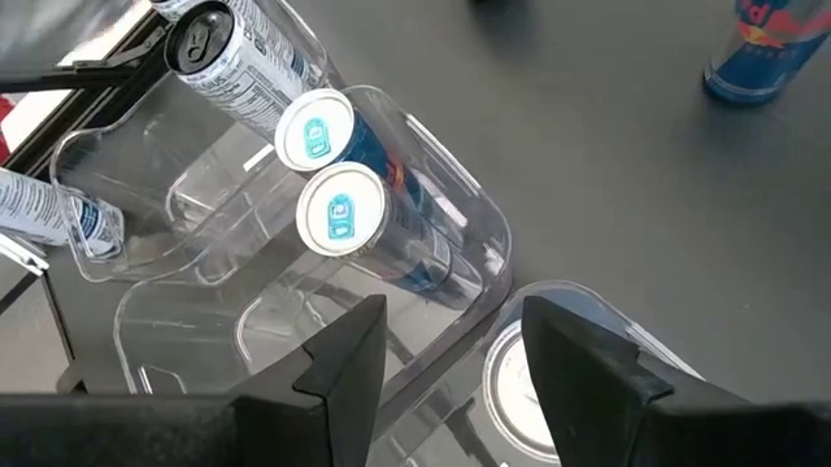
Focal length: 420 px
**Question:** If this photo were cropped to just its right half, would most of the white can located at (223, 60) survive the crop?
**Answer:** No

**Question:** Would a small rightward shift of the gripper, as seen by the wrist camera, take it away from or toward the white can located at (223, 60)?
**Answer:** Away from

